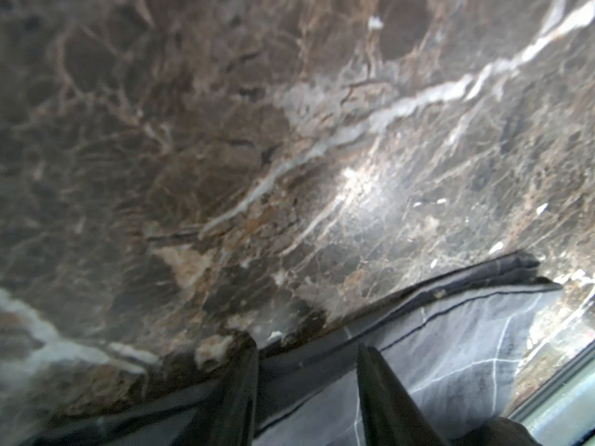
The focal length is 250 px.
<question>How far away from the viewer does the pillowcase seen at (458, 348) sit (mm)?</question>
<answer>Estimated at 132 millimeters.</answer>
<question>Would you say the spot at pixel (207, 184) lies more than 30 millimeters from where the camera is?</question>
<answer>Yes</answer>
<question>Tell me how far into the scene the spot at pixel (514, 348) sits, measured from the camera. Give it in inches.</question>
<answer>It's roughly 6.2 inches from the lens.</answer>
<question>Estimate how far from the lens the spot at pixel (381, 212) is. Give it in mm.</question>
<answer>That's 87 millimeters.</answer>
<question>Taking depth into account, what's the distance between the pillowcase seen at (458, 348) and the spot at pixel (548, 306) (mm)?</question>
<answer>Roughly 104 millimeters in a straight line.</answer>
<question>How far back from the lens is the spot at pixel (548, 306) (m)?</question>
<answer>Its depth is about 0.174 meters.</answer>
